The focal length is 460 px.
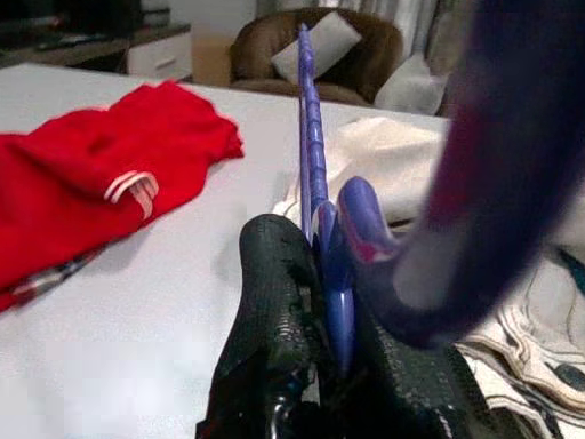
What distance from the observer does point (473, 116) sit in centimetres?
6.6

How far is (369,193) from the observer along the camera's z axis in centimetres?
7.8

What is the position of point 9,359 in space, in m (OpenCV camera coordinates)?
(-0.151, 0.075, 0.246)

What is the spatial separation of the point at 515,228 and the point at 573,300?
258 mm

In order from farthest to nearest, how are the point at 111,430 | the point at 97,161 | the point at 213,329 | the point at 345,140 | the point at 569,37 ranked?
the point at 345,140
the point at 97,161
the point at 213,329
the point at 111,430
the point at 569,37

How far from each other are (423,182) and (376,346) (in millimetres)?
245

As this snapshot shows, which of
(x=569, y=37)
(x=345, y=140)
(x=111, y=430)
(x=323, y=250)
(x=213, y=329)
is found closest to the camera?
(x=569, y=37)

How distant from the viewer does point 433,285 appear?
0.07 m

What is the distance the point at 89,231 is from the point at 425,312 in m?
0.30

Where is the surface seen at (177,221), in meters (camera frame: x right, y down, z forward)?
(-0.095, 0.001, 0.383)

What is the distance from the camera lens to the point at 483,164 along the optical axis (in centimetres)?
6.5

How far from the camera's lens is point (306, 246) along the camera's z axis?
8.8 cm

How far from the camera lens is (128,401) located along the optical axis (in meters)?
0.23

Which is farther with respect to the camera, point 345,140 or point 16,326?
point 345,140

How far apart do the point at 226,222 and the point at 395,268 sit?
32.6 cm

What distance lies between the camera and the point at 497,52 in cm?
6.3

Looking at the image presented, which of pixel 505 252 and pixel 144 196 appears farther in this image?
pixel 144 196

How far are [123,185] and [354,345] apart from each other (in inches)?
11.65

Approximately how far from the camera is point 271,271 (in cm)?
7.7

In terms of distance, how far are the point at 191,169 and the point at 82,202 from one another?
0.416ft

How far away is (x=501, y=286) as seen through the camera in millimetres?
67

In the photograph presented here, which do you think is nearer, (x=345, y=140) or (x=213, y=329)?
(x=213, y=329)

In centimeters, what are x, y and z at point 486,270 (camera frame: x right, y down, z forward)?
(2.8, 0.7, 6.7)
